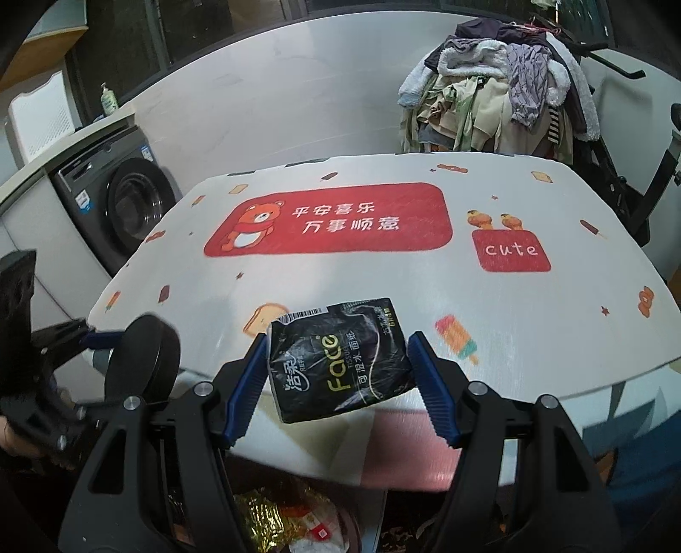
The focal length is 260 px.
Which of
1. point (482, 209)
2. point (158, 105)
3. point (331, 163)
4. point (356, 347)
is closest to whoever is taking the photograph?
point (356, 347)

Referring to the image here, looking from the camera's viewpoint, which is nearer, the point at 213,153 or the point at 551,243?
the point at 551,243

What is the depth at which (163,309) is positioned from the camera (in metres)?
0.307

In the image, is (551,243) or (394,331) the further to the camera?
(551,243)

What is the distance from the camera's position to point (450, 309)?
226 mm

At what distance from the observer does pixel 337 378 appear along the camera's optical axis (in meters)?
0.104

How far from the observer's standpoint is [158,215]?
1038 mm

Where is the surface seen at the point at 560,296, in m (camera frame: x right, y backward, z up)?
(0.227, -0.200, -0.025)

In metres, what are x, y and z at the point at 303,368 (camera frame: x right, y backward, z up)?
(-0.016, -0.105, -0.041)

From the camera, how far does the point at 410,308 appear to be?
0.238 m

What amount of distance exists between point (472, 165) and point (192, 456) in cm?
54.5

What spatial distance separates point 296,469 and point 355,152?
1.240 meters

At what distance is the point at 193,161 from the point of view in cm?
110.5

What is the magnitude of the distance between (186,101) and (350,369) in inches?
53.80

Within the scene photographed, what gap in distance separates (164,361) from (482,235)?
34.6 centimetres

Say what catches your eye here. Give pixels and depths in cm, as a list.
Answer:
- black tissue pack [341,362]: 10.8 cm

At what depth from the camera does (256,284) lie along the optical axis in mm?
304

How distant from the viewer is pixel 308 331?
116 millimetres
